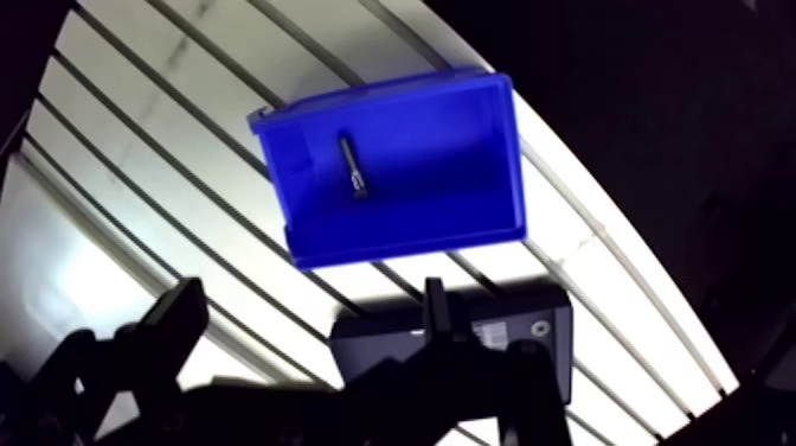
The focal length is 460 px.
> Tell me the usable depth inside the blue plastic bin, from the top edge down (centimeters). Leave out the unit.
7
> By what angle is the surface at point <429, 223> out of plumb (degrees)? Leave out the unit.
7
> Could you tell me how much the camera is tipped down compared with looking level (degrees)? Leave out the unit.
64
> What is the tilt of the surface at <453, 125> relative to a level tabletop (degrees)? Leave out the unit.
1
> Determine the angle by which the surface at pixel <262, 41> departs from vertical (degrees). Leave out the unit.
90
